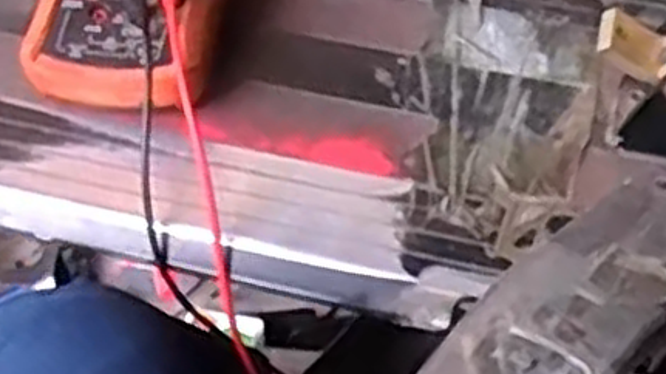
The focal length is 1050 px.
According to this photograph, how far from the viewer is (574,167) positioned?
1.548 ft

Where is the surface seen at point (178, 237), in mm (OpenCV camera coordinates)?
(-69, 22, 466)

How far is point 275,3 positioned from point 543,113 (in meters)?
0.15

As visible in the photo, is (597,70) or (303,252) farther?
(597,70)

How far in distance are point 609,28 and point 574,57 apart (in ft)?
0.22

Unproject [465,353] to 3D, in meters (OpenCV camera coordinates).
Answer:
(0.053, 0.066, 0.416)

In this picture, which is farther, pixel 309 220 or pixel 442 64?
pixel 442 64

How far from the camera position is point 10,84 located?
0.52m

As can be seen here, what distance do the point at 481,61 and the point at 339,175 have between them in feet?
0.32

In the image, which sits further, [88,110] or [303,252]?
[88,110]

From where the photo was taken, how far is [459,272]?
439mm

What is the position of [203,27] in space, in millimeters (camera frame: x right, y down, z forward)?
(-61, -75, 490)

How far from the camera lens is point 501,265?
17.34 inches

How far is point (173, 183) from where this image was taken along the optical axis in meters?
0.49

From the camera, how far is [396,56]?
513 millimetres

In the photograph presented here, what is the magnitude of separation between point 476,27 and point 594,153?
0.09 metres

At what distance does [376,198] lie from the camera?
0.46 metres

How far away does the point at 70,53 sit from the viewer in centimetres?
47.0

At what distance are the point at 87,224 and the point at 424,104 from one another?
0.17m

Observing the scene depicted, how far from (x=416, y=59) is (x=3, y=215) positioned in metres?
0.21

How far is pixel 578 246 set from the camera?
43.2 cm
